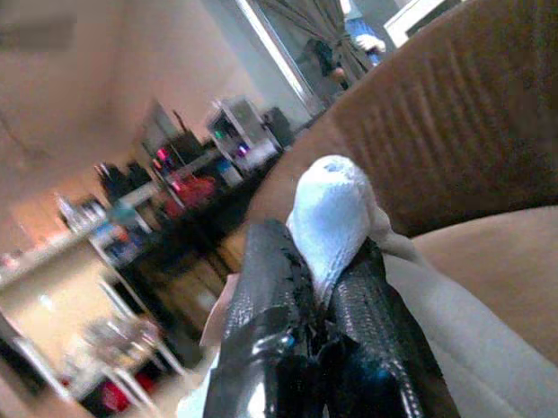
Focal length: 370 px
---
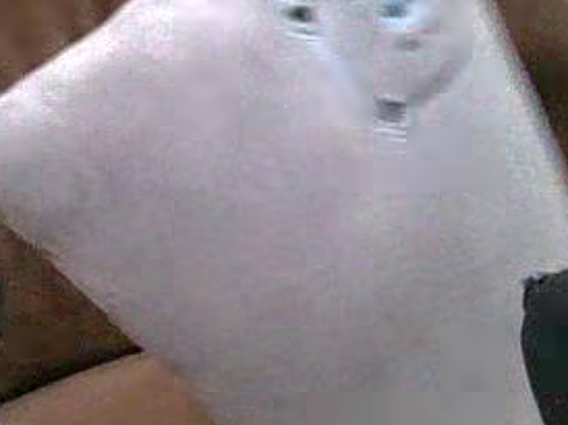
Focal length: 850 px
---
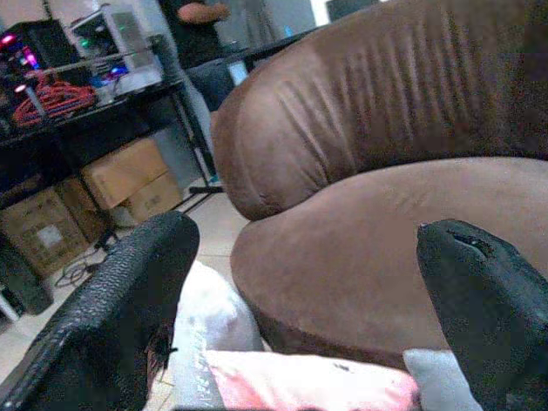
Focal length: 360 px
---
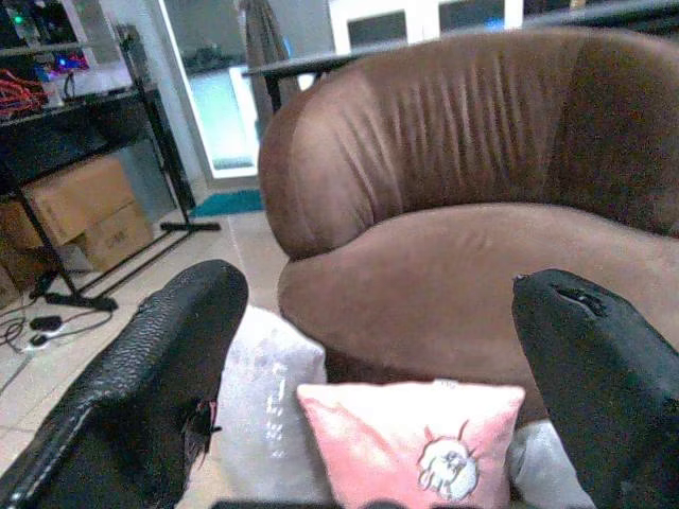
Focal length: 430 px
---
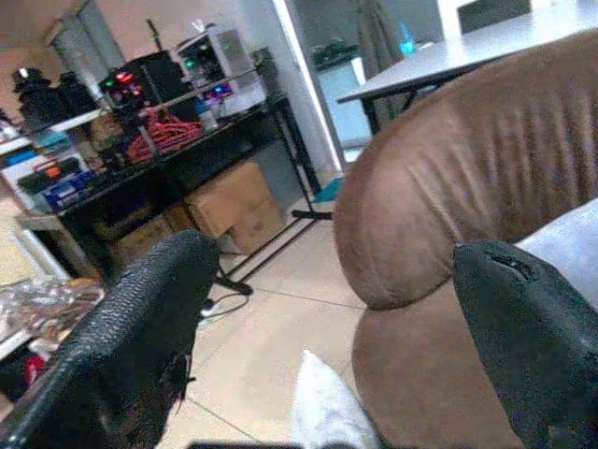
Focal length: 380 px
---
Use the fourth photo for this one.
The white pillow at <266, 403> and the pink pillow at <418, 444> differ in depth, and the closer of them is the pink pillow.
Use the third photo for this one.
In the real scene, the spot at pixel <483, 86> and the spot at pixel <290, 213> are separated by 0.473 m, point to point.
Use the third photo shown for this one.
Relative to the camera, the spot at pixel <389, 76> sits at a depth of 0.802 m.
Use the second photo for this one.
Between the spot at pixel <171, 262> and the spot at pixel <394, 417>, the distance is 0.137 m.
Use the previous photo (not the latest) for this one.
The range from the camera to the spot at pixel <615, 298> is 0.076 m.
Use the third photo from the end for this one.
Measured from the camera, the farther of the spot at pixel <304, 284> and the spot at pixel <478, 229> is the spot at pixel <304, 284>.
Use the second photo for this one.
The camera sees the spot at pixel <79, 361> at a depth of 0.727 m.
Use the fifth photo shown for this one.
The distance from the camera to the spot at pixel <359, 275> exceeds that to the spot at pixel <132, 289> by 0.692 m.
